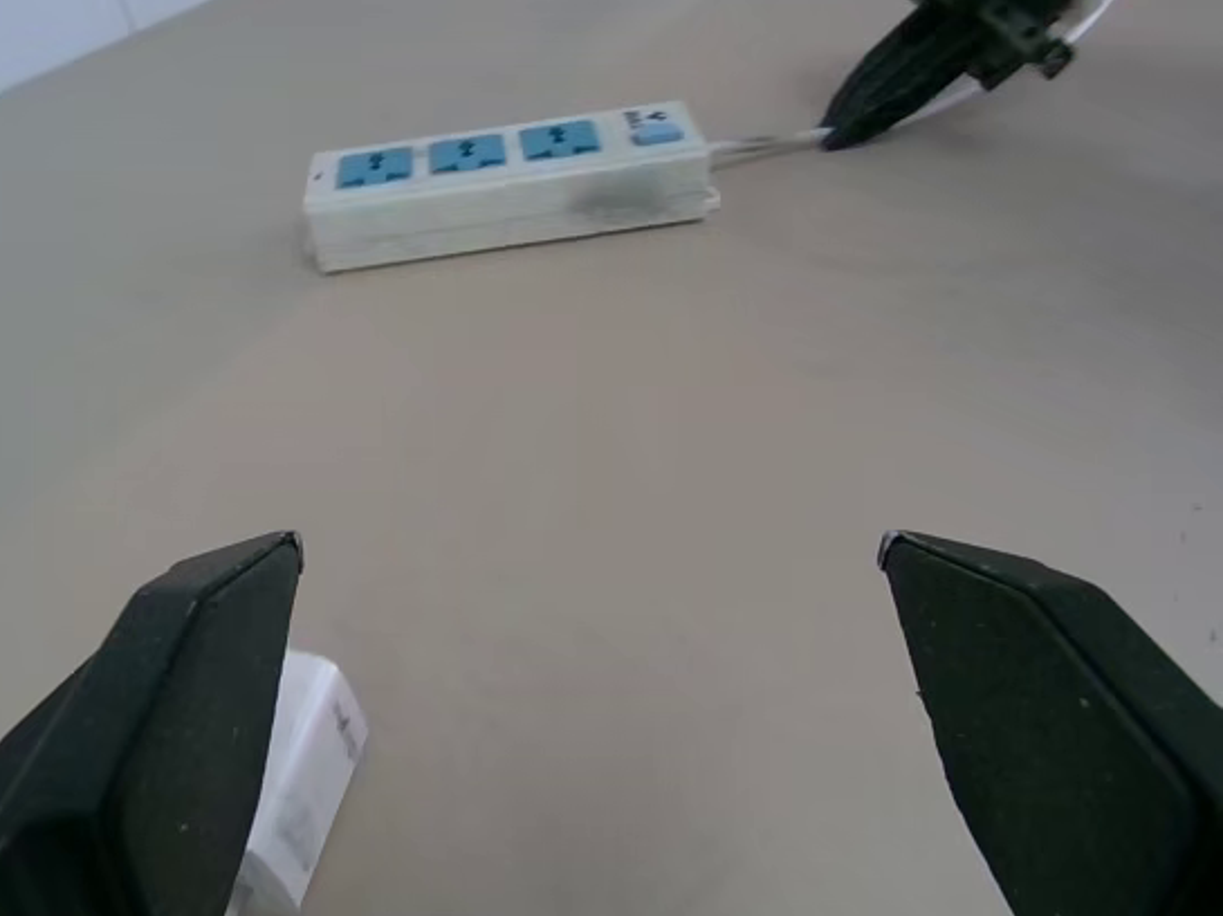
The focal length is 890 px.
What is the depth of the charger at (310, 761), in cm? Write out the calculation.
Real size ≈ 5.5 cm
Opposite edges: (275, 911), (334, 664)
Size in pixels = √((334 - 275)² + (911 - 664)²) = 254 px
Depth = focal length · real size / size in pixels = 890 · 5.5 / 254 = 19.3 cm
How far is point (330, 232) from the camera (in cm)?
36.3
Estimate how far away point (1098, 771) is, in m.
0.07
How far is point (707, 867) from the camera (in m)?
0.19
